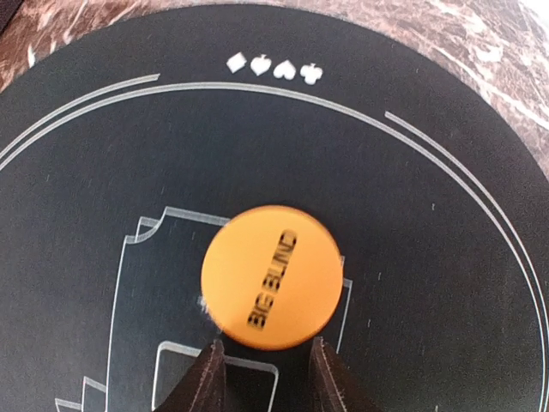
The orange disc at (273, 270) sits 3.8 in from the camera.
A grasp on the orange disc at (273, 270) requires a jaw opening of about 1.9 in.
